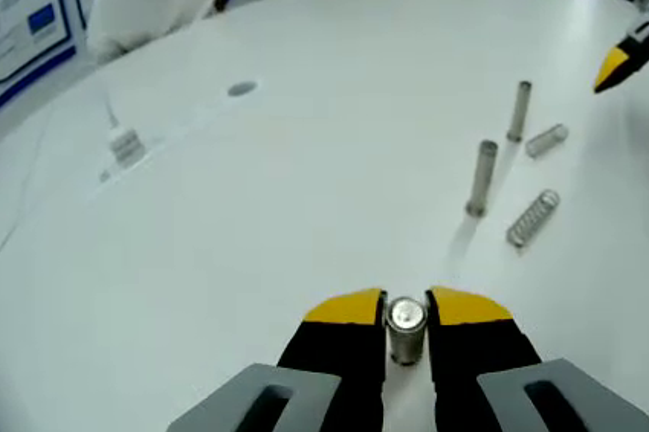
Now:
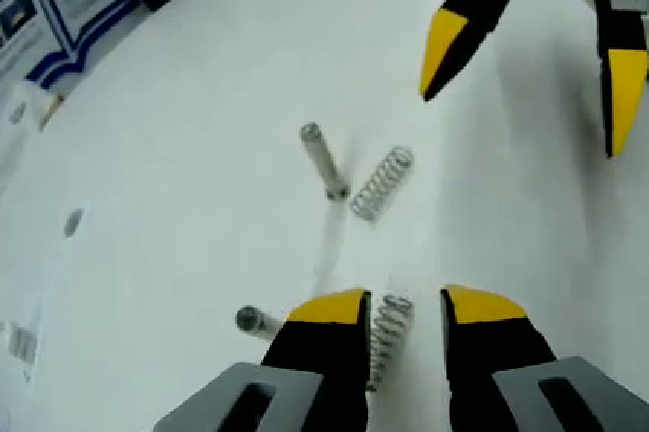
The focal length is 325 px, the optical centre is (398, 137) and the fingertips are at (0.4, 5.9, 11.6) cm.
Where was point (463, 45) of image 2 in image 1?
[622, 71]
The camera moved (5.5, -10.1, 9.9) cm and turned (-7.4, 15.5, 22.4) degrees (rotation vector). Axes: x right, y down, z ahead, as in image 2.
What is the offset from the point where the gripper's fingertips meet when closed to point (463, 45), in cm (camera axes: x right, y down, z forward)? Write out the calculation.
Same point in image 1: (622, 71)
Lens distortion: too large to triangulate
Depth by eye ≈ 15.9 cm
Right of the camera ≈ 3.3 cm
Down from the camera ≈ -4.8 cm
From the fingertips = (right, down, depth) - fingertips = (3.3, -4.8, 15.9) - (0.4, 5.9, 11.6) = (2.9, -10.7, 4.3) cm
Between the fingers? no
